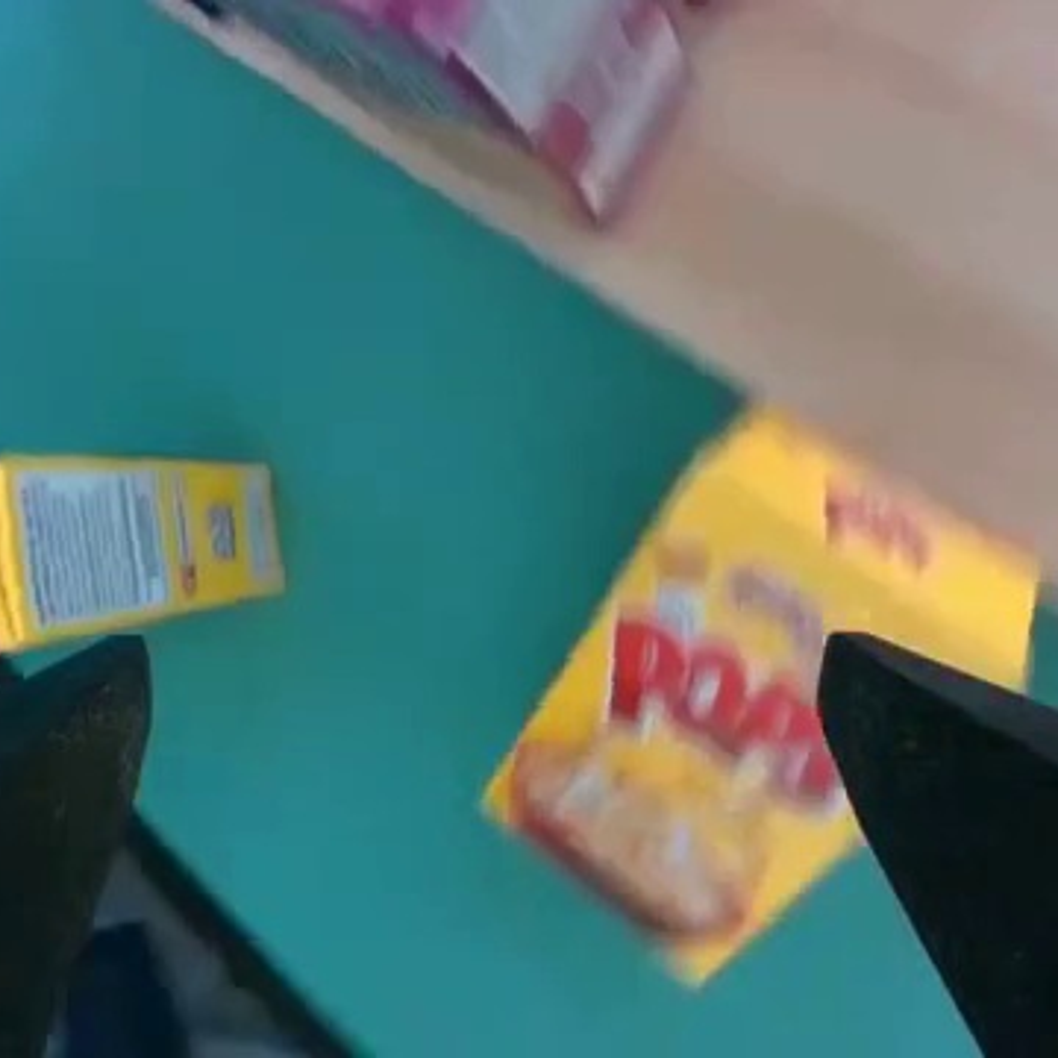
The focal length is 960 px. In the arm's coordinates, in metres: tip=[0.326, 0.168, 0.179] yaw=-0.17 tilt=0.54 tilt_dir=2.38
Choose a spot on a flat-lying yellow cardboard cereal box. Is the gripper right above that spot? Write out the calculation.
Flat-lying yellow cardboard cereal box: at (759, 706)
Spot straight below the gripper: (699, 589)
Error right in the picture: about 0.013 m
Error up in the picture: about -0.024 m
Picture right, in the arm's axes = (cos(yaw), sin(yaw)) = (cos(-0.17), sin(-0.17)) = (0.986, -0.169)
Picture up, in the arm's axes = (-sin(yaw), cos(yaw)) = (0.169, 0.986)
Move = error right * picture right + error up * picture up = 0.013 * (0.986, -0.169) + (-0.024) * (0.169, 0.986) = (0.009, -0.026) m
New position = tip + move = (0.326, 0.168) + (0.009, -0.026) = (0.335, 0.142) m
Distance to move = sqrt(0.009^2 + (-0.026)^2) = 0.028 m
Lined up (within 0.02 m)? 0.028 >= 0.02, so no
